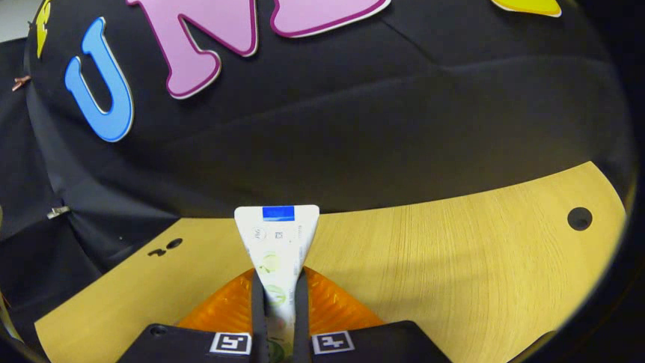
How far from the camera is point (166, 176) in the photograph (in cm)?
49.2

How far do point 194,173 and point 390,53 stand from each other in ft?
1.454

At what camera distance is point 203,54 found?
27.1 cm

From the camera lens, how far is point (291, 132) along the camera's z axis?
340mm

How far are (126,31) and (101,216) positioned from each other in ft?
2.667

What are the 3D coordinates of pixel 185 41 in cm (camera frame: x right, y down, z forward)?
(-19.5, -23.7, 25.8)

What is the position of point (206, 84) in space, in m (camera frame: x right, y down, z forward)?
(-0.170, -0.166, 0.304)

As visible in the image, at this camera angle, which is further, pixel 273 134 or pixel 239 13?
pixel 273 134

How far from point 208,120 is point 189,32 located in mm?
171

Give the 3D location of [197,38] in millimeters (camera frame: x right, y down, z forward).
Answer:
(-169, -233, 254)

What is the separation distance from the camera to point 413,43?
226mm

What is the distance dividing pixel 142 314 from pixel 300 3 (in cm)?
61.8

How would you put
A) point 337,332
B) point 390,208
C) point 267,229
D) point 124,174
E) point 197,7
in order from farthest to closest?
point 124,174
point 390,208
point 197,7
point 267,229
point 337,332

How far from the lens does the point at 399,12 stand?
0.203 metres

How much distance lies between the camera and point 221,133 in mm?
367

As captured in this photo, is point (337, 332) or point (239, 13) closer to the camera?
point (337, 332)

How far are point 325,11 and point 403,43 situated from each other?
102 millimetres

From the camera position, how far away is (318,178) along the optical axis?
39.3 centimetres

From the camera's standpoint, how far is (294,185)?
16.45 inches

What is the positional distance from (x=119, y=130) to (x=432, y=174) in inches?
25.86

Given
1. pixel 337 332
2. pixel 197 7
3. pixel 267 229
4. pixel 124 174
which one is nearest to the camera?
pixel 337 332

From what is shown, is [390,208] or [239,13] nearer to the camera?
[239,13]

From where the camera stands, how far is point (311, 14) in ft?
0.728
